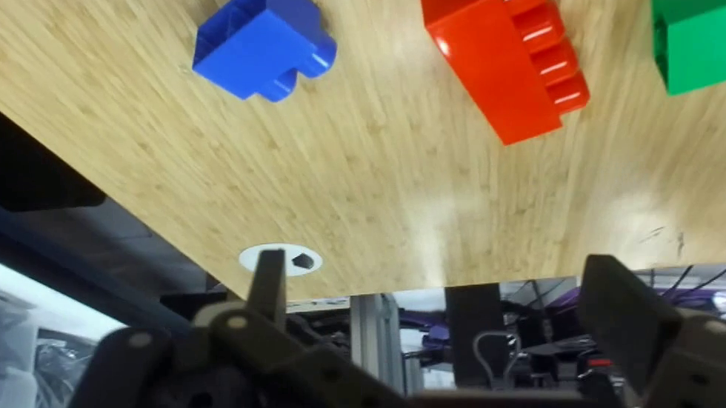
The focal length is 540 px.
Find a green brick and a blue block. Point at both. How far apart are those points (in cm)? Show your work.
Green brick: at (724, 4), depth ≈ 26.3 cm
Blue block: at (263, 41), depth ≈ 28.0 cm
Offset in the image plane ≈ 22.5 cm
Depth offset = 28.0 − 26.3 = 1.7 cm
Total distance = √(offset in the image plane² + depth offset²) = √(22.5² + 1.7²) = 22.6 cm
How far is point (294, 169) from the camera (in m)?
0.45
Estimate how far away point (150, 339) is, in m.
0.11
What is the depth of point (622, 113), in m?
0.38
